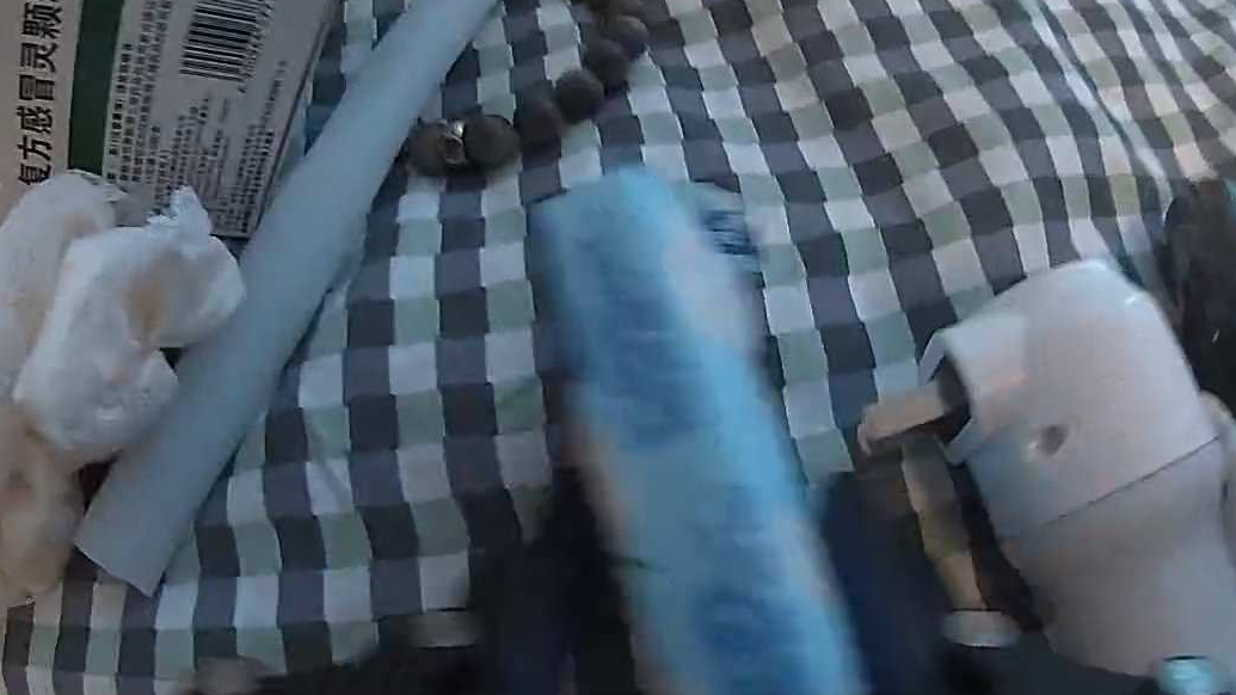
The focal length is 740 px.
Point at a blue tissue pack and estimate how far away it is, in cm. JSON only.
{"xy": [743, 638], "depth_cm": 7.4}
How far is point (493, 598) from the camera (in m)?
0.082
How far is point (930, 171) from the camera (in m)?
0.161
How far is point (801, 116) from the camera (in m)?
0.174
